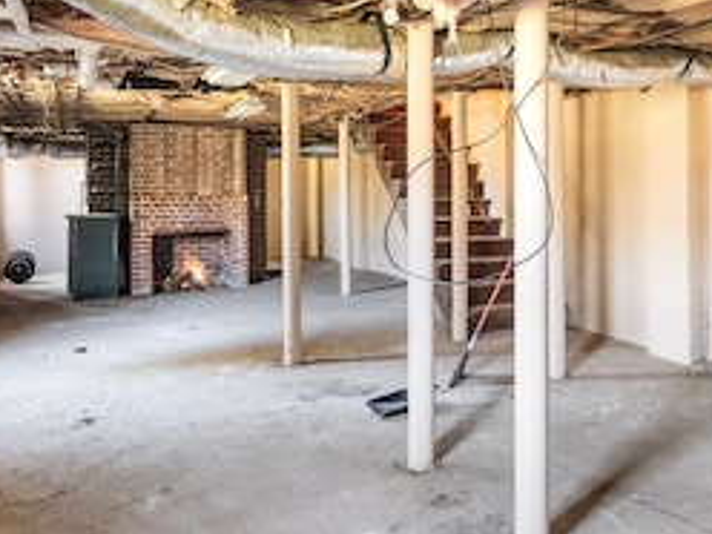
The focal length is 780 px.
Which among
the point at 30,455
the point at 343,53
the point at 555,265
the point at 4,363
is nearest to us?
the point at 343,53

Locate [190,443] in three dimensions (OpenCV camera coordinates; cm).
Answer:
(-81, 90, 433)

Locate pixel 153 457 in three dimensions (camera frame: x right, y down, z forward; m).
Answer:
(-0.95, 0.92, 4.14)

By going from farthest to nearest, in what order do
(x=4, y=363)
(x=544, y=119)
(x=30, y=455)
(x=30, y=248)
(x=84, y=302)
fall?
(x=30, y=248), (x=84, y=302), (x=4, y=363), (x=30, y=455), (x=544, y=119)

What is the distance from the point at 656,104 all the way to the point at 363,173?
6751mm

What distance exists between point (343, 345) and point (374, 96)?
7.48ft

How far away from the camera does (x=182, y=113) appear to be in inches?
345

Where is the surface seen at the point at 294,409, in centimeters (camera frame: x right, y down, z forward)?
(-32, 83, 484)

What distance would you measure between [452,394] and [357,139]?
19.0 feet

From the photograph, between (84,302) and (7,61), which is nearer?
(7,61)

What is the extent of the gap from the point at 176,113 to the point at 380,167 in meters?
2.47

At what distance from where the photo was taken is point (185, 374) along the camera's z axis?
229 inches

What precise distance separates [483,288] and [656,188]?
185cm

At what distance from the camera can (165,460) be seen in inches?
161

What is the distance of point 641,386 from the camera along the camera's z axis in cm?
500

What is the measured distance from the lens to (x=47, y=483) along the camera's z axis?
153 inches

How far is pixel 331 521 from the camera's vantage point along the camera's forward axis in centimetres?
329

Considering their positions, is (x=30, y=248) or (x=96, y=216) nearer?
(x=96, y=216)

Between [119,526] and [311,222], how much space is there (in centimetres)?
1105

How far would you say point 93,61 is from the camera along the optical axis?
4.53 metres

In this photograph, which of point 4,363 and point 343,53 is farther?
point 4,363

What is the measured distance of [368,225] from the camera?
11.9 metres

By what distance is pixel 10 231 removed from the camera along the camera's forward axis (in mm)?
14411
